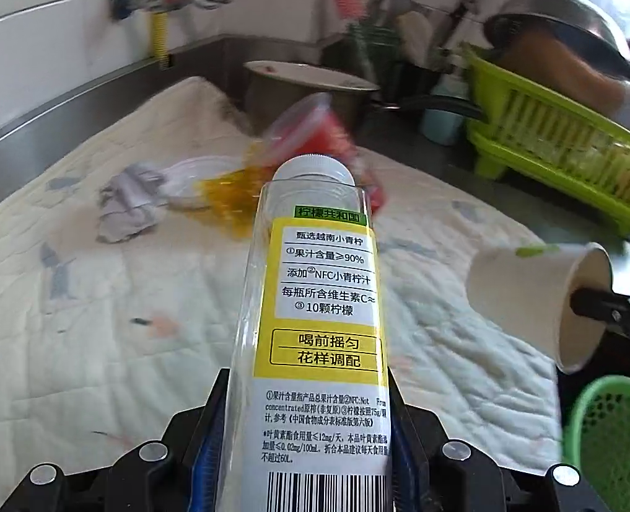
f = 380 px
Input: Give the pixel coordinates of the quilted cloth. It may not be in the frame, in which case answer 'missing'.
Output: x=23, y=314
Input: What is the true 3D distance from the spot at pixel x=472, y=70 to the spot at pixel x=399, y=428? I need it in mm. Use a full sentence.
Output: The spot at pixel x=472, y=70 and the spot at pixel x=399, y=428 are 586 mm apart.
